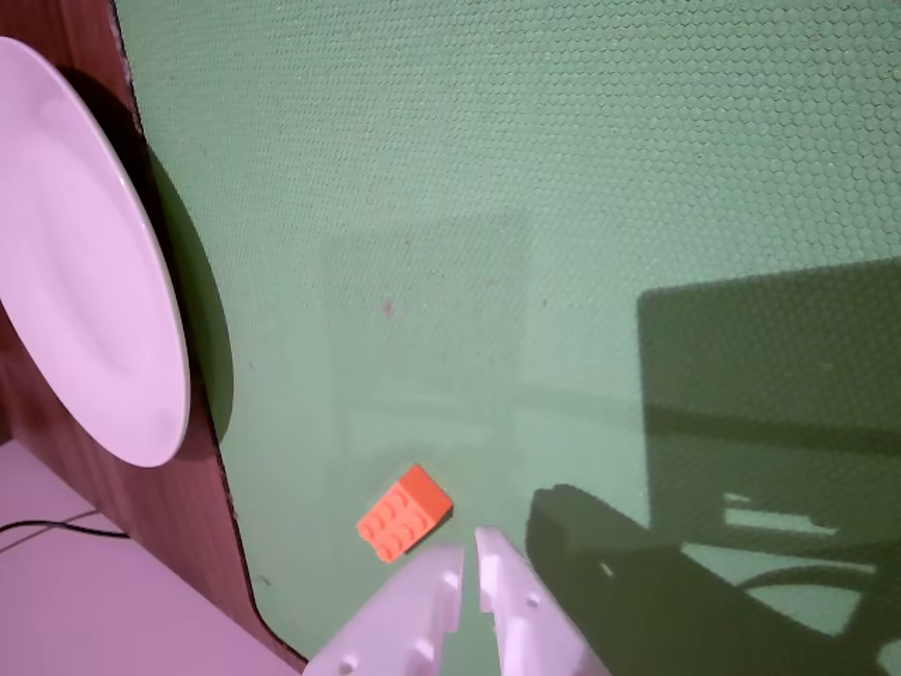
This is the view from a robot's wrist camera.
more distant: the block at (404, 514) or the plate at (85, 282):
plate
